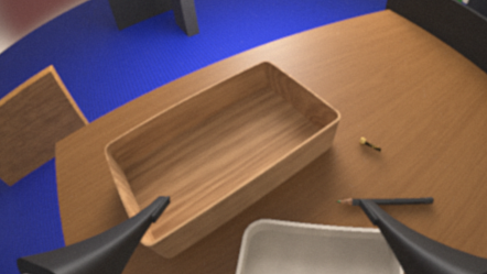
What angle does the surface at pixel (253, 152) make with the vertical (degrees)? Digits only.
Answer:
90
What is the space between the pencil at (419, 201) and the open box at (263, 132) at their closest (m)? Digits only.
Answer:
0.056
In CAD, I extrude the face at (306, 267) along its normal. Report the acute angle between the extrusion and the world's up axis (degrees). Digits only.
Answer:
0
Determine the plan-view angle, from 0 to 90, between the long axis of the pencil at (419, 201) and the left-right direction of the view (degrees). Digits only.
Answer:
7
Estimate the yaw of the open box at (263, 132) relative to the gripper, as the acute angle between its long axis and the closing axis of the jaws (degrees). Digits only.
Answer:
39
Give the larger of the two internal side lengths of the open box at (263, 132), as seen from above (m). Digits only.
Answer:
0.234
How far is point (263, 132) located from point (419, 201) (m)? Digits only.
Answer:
0.205
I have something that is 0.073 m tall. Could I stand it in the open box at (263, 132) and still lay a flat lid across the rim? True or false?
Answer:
false
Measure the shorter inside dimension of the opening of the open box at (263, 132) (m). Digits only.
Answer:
0.133
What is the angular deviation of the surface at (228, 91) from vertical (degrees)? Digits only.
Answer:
0
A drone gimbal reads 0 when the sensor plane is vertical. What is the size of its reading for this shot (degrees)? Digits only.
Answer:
51
